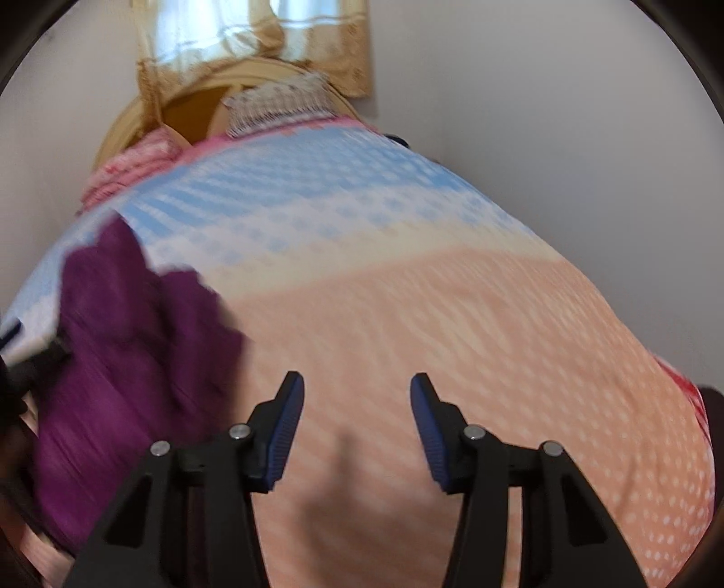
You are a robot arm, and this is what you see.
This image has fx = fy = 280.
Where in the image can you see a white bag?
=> I can't find the white bag in this picture.
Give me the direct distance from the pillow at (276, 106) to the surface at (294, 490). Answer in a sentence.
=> They're about 60.7 in apart.
